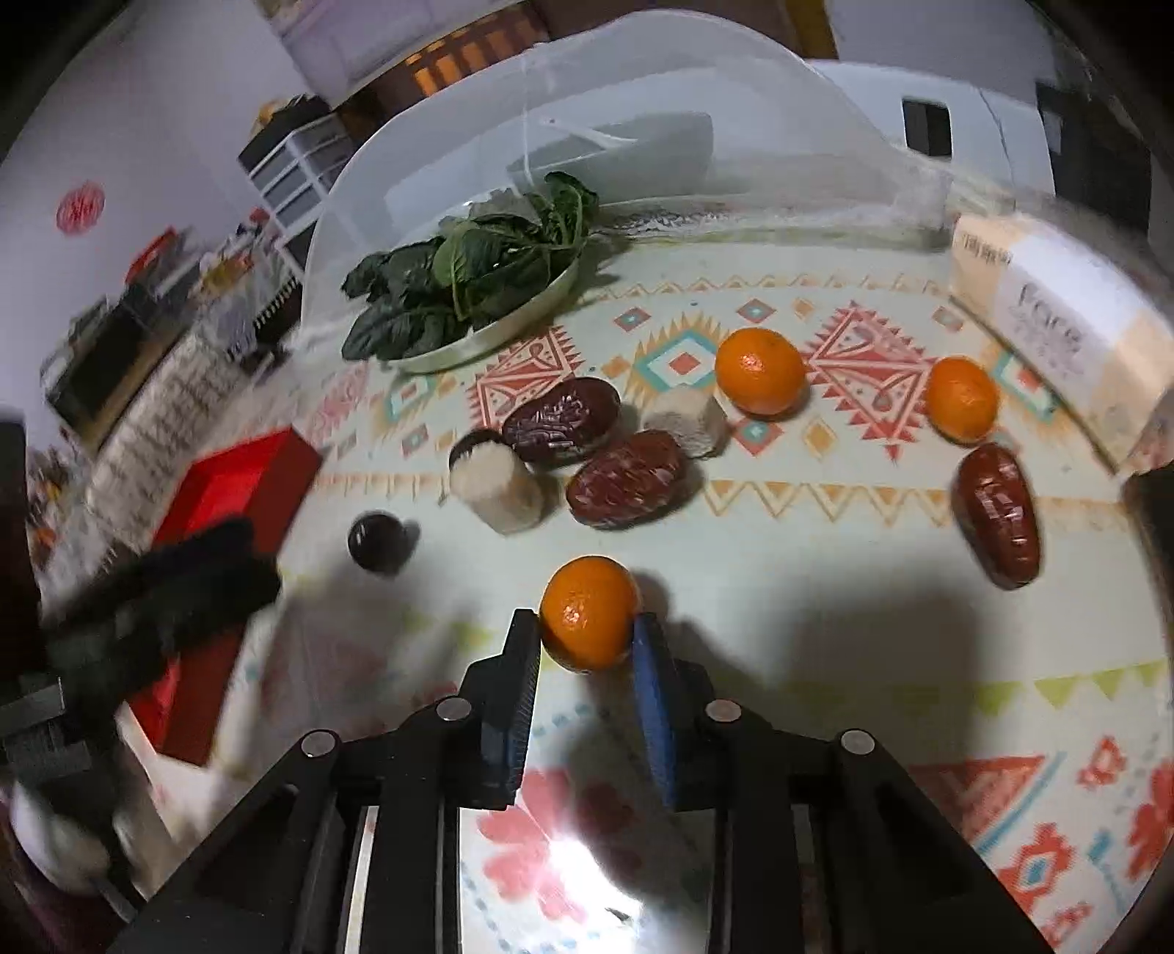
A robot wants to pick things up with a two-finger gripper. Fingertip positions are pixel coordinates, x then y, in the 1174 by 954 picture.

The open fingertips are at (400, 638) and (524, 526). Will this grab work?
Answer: No

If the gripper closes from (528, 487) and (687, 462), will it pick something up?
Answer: No

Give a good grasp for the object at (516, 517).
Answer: [[462, 542], [555, 465]]

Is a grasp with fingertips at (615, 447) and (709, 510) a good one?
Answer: Yes

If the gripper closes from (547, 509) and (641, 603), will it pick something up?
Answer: No

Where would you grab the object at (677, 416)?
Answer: [[606, 438], [730, 514]]

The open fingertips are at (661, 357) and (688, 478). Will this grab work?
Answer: No

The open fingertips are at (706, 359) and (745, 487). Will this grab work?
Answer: No

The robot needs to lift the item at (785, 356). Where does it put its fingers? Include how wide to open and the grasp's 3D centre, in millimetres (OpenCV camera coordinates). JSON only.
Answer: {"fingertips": [[702, 387], [822, 406]], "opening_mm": 52, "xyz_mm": [74, -45, 170]}

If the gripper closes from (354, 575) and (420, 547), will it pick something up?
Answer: Yes

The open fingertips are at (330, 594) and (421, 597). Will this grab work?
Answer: No

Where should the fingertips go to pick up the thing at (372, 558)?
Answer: [[357, 591], [418, 506]]

